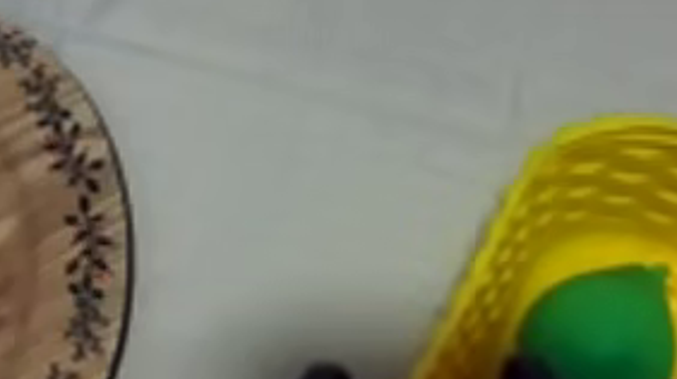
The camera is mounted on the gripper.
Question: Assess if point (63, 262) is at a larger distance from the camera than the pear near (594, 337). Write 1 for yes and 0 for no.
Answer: 1

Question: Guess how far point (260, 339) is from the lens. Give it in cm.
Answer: 41.4

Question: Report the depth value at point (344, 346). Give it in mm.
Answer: 412

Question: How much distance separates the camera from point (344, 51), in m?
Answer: 0.457

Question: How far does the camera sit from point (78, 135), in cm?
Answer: 43.8

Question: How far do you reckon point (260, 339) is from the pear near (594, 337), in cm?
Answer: 14.7

